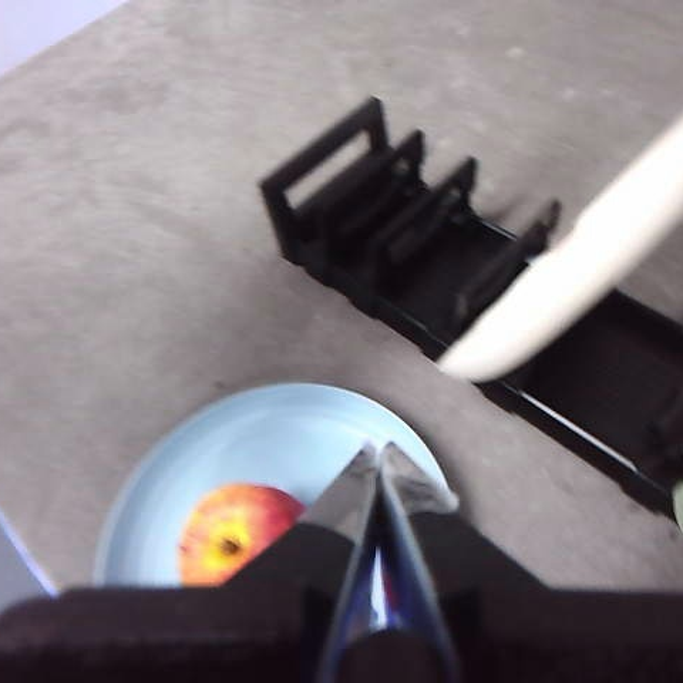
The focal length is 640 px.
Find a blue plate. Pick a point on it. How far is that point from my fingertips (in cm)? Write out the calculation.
Where the fingertips would meet: at (379, 463), depth ≈ 13.4 cm
Blue plate: at (288, 437), depth ≈ 41.1 cm
Ahead = object depth − fingertip depth = 41.1 − 13.4 = 27.7 cm
Right of the fingertips ≈ -5.9 cm
Down from the fingertips ≈ 3.7 cm
Distance = √(ahead² + right² + down²) = √(27.7² + (-5.9)² + 3.7²) = 28.6 cm
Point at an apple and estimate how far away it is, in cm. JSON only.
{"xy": [236, 520], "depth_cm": 31.7}
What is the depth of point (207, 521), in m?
0.32
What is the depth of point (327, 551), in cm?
8.8
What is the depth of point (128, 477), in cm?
41.4
